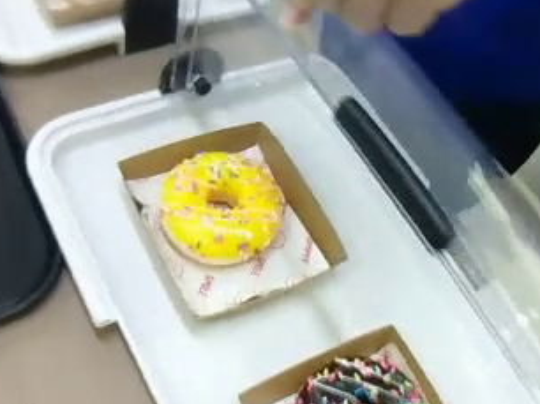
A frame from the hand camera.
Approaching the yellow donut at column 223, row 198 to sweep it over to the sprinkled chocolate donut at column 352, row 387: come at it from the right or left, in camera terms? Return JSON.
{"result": "left"}
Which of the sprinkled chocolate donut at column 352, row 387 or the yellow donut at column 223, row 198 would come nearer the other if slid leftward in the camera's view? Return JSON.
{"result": "the sprinkled chocolate donut"}
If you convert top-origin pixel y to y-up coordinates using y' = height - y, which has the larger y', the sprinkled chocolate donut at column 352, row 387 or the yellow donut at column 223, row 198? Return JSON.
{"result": "the yellow donut"}
